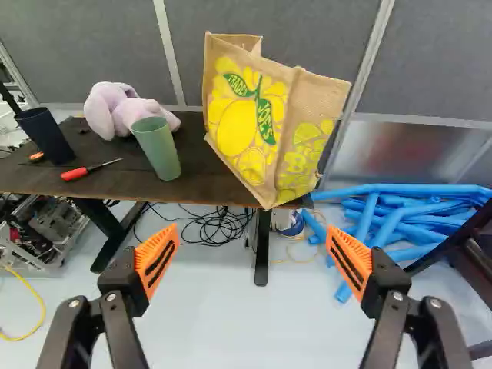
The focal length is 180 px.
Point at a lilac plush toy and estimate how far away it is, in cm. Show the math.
Position in the image: (113, 107)
Edges: (84, 113), (158, 103)
Span in the image = √((158 − 84)² + (113 − 103)²) = 75 px
Actual span ≈ 24.6 cm
Distance from the camera = focal length × actual span ÷ span in the image = 180 × 24.6 ÷ 75 = 59.0 cm
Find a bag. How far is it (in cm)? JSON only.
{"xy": [272, 113], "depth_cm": 43.1}
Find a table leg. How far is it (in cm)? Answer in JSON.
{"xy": [93, 207], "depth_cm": 86.9}
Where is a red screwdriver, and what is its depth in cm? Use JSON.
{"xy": [75, 173], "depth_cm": 54.5}
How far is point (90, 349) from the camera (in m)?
0.098
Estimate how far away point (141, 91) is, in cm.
92.1
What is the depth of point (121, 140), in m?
0.720
